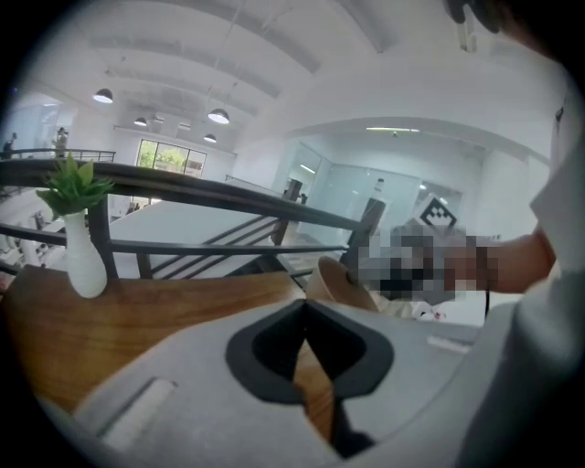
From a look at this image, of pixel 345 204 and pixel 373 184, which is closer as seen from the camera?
pixel 373 184

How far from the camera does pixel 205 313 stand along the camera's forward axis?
0.897 ft

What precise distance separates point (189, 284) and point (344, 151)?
4357 mm

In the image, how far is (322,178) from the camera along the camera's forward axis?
13.310ft

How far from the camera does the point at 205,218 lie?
64.68 inches

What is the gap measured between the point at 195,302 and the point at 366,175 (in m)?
3.89

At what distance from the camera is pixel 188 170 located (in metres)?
4.68

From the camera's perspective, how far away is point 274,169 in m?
3.11

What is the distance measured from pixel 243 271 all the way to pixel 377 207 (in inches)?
81.60

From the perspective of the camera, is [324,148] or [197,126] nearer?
[324,148]

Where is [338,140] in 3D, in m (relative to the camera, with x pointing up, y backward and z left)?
(2.781, -3.687, -1.149)

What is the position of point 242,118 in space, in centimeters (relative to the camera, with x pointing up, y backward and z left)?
(425.1, -409.8, 218.2)

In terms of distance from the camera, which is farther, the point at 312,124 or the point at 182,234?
the point at 312,124

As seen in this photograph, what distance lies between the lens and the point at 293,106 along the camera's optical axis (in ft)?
7.52

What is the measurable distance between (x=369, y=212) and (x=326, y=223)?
27.58 inches

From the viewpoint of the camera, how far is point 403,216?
2570 mm

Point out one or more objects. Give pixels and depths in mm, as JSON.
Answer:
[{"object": "tilted bowl", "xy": [340, 281], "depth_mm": 199}]

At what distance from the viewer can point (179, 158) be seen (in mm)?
4237
